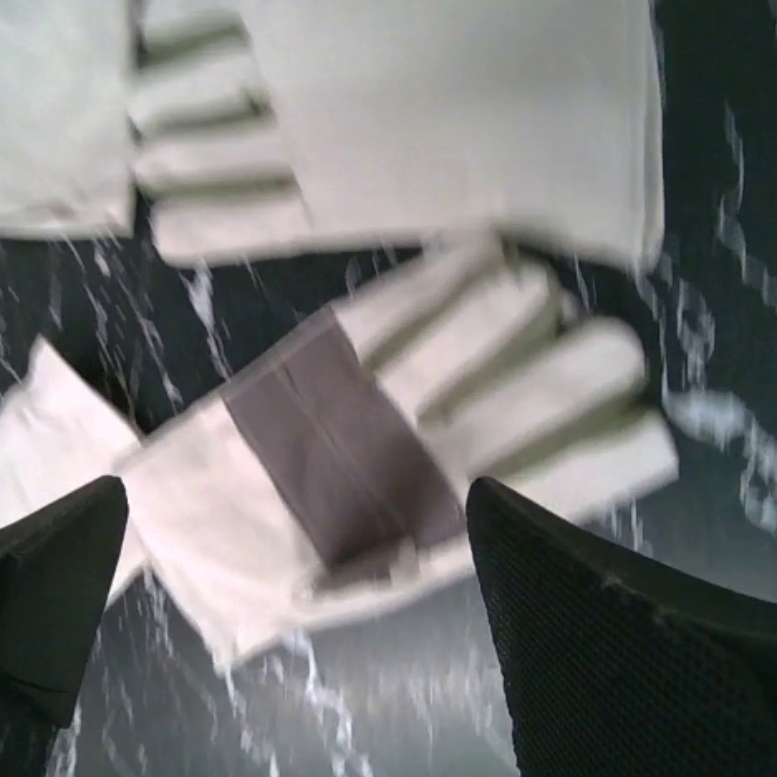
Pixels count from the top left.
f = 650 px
For the next grasp on the fabric at (381, 120), shift left or shift right?
right
How far does the hand need to go straight ahead to be even with the fabric at (381, 120) in millimetres? No need to be exact. Digits only.
186
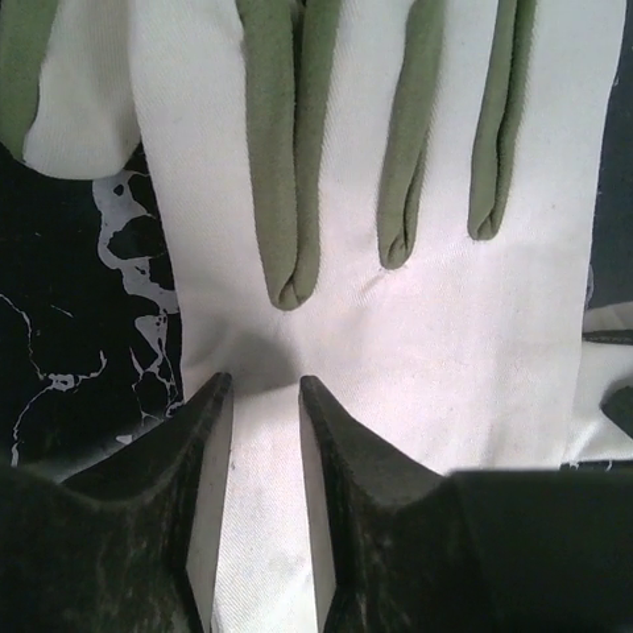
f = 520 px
For the next grasp on the fabric at (451, 350), shift left or shift right?
right
How far does the hand need to go straight ahead to be even with the glove at (58, 102) in millimetres? No need to be exact. Digits only.
24
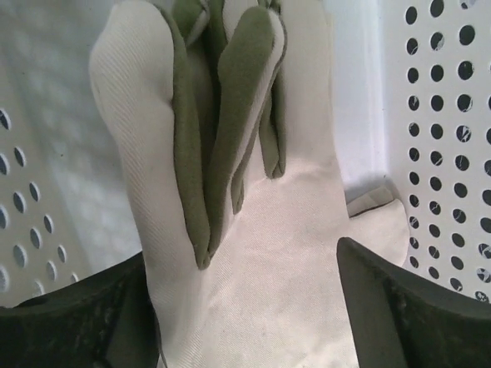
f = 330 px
How far does the hand need to go straight ahead to be even with the glove in millimetres? No need to be exact. Digits only.
20
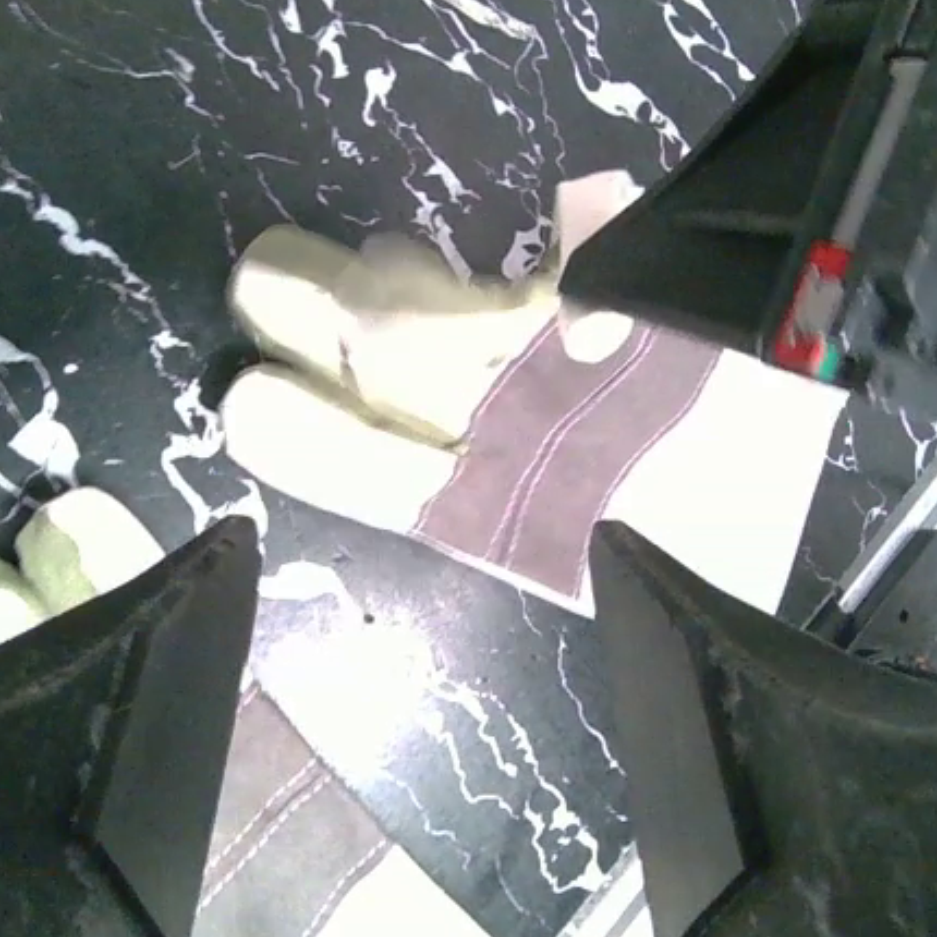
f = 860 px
How far does the hand need to go straight ahead to be even with the glove at (471, 417) in millimetres? No need to be exact. Digits only.
103
